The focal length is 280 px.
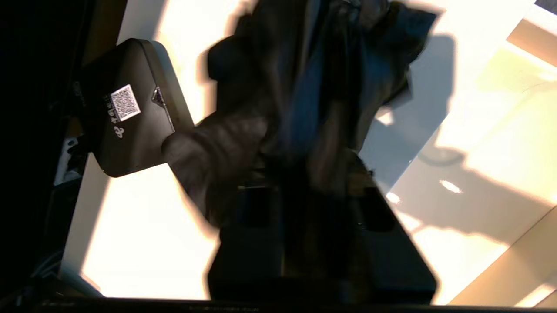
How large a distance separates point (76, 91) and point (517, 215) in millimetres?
473

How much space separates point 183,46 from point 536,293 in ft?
1.349

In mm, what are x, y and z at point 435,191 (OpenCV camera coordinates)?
(181, 40, 323)

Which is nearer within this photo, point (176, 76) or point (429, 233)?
point (176, 76)

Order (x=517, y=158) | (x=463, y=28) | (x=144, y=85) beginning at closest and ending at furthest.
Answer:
(x=463, y=28) < (x=144, y=85) < (x=517, y=158)

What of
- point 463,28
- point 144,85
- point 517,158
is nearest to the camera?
point 463,28

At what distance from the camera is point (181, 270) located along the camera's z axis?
0.303 metres

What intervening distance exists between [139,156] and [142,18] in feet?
0.395

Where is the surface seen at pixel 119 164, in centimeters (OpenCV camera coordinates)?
(-15.1, 0.6, 26.4)

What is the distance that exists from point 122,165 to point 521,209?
0.422 meters

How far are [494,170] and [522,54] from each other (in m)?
0.118

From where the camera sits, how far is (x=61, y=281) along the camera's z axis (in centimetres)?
36.7

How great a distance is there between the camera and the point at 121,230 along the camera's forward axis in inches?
12.33

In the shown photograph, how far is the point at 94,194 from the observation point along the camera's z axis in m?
0.309

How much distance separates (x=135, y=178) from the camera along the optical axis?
28.4cm

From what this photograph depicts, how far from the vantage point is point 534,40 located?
0.795 ft

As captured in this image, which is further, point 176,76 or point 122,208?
point 122,208

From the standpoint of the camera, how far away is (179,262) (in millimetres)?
301

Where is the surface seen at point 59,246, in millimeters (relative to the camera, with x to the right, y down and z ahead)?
(-278, 113, 350)

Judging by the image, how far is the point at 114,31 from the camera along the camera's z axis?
249 mm

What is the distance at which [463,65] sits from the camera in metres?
0.179

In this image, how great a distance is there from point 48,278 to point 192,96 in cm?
32.1

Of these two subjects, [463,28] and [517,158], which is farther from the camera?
[517,158]
